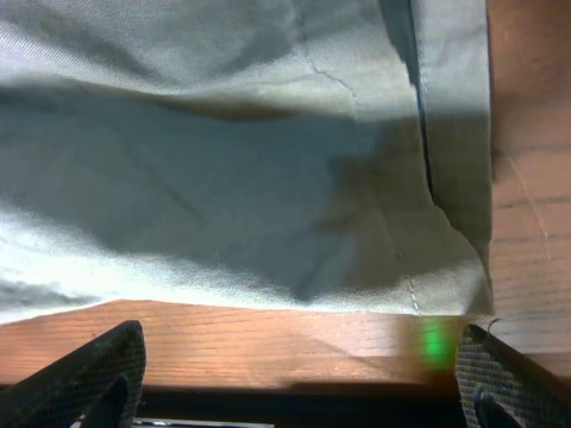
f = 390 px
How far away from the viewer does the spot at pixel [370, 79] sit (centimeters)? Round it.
Approx. 11 centimeters

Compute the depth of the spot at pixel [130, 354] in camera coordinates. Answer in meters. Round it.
Approx. 0.09 meters

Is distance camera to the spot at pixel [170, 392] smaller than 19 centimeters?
No

